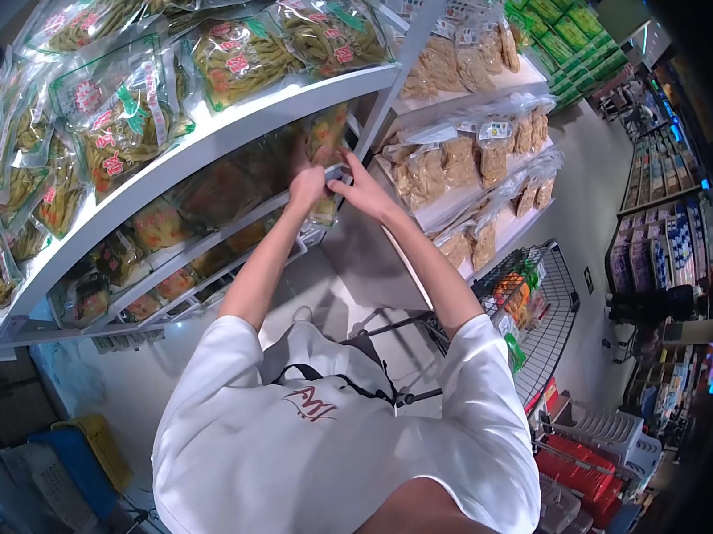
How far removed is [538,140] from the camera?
71.7 cm

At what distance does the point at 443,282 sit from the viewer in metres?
0.366

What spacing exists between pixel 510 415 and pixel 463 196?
20.11 inches

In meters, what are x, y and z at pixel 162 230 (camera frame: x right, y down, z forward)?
(-0.369, -0.073, 0.426)

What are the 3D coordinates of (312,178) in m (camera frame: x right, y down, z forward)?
(-0.067, -0.141, 0.417)

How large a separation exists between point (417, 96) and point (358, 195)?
9.61 inches

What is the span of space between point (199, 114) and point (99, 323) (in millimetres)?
502

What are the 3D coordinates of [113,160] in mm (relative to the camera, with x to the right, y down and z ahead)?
(-234, -110, 173)

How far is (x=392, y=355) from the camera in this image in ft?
5.093

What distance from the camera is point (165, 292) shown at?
65.6 centimetres

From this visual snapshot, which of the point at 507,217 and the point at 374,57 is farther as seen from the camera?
the point at 507,217

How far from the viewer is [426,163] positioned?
0.526 meters

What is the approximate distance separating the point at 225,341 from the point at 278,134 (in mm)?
369

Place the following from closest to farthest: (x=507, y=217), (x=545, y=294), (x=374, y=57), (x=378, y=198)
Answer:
(x=374, y=57)
(x=378, y=198)
(x=507, y=217)
(x=545, y=294)

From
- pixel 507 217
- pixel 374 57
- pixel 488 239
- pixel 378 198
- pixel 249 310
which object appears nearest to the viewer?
pixel 374 57

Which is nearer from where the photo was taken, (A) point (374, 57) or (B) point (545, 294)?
(A) point (374, 57)

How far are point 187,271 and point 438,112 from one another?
787mm

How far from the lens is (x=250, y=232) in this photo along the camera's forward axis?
0.729 meters

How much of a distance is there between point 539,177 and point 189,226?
1.045 m

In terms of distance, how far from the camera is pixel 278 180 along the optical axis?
1.638 feet

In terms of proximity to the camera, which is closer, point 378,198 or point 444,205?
point 378,198

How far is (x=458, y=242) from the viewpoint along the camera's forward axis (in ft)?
2.254

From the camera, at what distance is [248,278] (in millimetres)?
360
